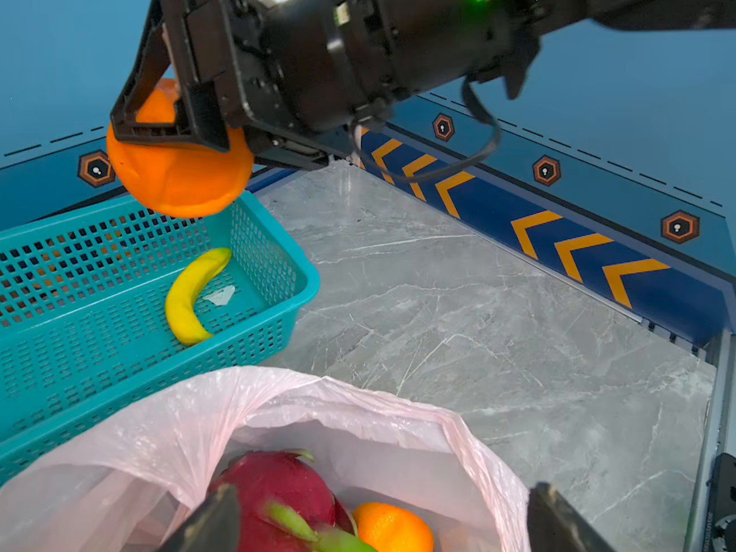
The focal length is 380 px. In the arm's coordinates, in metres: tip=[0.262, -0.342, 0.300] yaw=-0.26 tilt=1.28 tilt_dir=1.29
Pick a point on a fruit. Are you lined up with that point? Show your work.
Fruit: pixel (278, 508)
Where the gripper would land if lowered vertically: below the picture
Offset right in the picture ≈ -0.055 m
Offset up in the picture ≈ 0.062 m
Picture right, in the arm's axes = (cos(yaw), sin(yaw)) = (cos(-0.26), sin(-0.26)) = (0.966, -0.257)
Picture up, in the arm's axes = (-sin(yaw), cos(yaw)) = (0.257, 0.966)
Move = offset right × picture right + offset up × picture up = -0.055 × (0.966, -0.257) + 0.062 × (0.257, 0.966) = (-0.037, 0.074) m
Goal = tip + move = (0.262, -0.342) + (-0.037, 0.074) = (0.225, -0.268) m
Length of the move = √((-0.037)² + 0.074²) = 0.083 m
Lined up (within 0.02 m)? 0.083 ≥ 0.02, so no
